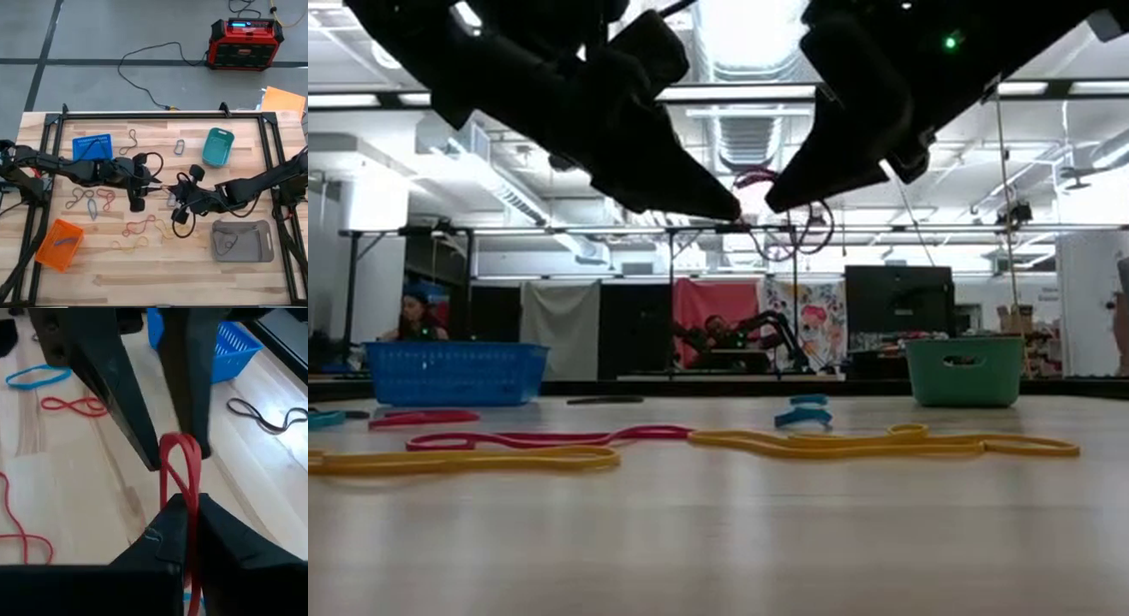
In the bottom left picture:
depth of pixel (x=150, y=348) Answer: The camera depth at pixel (x=150, y=348) is 436 millimeters.
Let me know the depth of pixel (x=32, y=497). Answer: From the lens, pixel (x=32, y=497) is about 256 millimeters away.
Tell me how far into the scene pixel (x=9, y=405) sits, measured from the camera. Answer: From the lens, pixel (x=9, y=405) is about 319 millimeters away.
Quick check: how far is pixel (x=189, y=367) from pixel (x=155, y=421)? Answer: Pixel (x=155, y=421) lies at a distance from pixel (x=189, y=367) of about 218 millimeters.
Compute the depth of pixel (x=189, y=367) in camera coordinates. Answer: The image puts pixel (x=189, y=367) at a depth of 121 millimeters.
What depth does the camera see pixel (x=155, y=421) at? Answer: The z-distance from the camera to pixel (x=155, y=421) is 339 millimeters.
